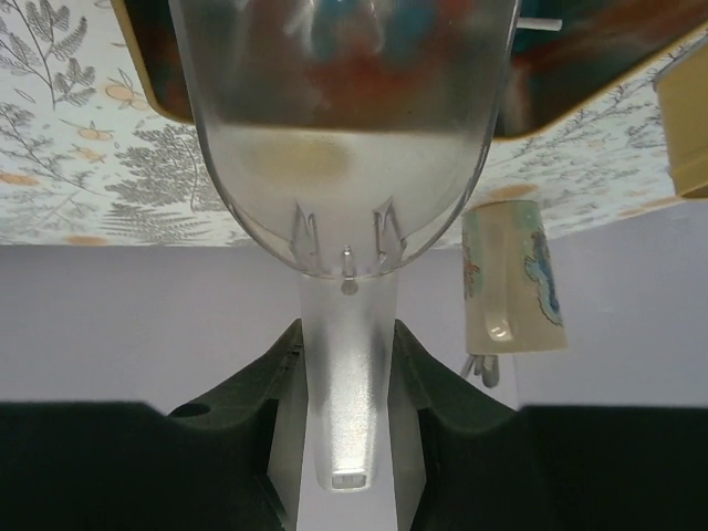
Input: Of the surface at (340, 509) and the surface at (583, 100), which one is farther from the camera?
A. the surface at (583, 100)
B. the surface at (340, 509)
Output: B
Input: Estimate how far from the lens the surface at (187, 361) is.
A. 0.154 m
B. 0.282 m
C. 0.515 m
D. 0.085 m
Output: C
Input: From the camera, how far is the surface at (121, 137)?
A. 0.424 m
B. 0.224 m
Output: B
Input: Now find how far the surface at (187, 361) is from the surface at (340, 509).
A. 0.280 m
B. 0.080 m
C. 0.150 m
Output: A
